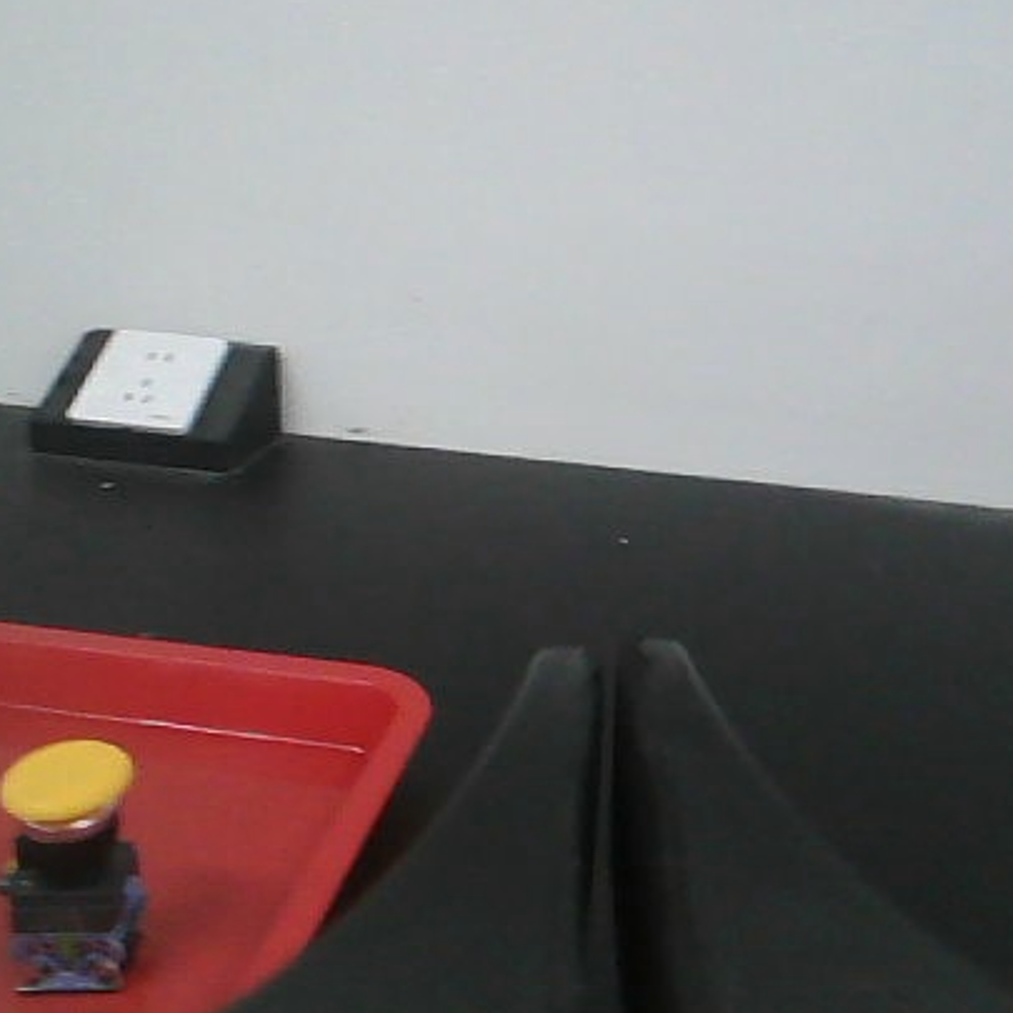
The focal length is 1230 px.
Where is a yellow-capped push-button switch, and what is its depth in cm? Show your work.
Location: (71, 779)
Edge pixels: (1, 782), (131, 782)
Size in the image = 131 − 1 = 130 px
Actual size ≈ 4.0 cm
Depth = focal length × actual size / size in the image = 1230 × 4.0 / 130 = 37.8 cm
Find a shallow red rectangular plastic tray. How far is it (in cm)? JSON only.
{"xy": [271, 759], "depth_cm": 54.0}
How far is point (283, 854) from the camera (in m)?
0.482
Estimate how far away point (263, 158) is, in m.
0.868
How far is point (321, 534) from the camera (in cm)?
76.5
